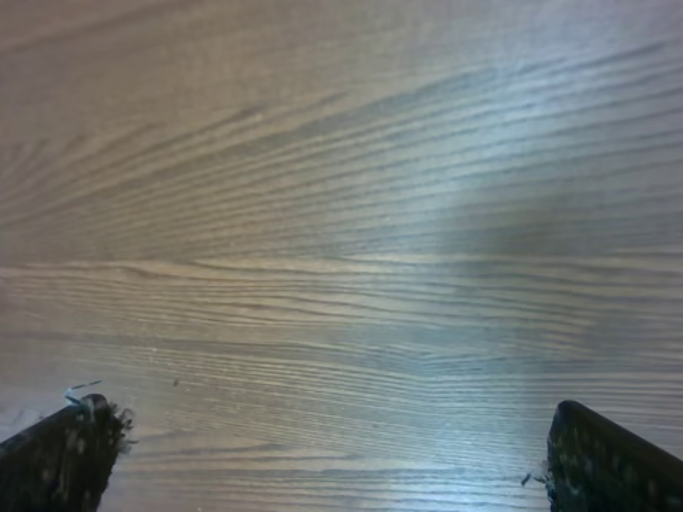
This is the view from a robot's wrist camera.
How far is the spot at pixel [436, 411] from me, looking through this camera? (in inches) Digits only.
13.6
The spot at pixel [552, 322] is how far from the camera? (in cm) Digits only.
30.6
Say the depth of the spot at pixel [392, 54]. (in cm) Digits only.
31.4
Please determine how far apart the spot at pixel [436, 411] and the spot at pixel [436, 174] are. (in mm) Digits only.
175
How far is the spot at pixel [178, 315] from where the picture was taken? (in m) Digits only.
0.415
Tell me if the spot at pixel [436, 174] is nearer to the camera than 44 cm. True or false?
true
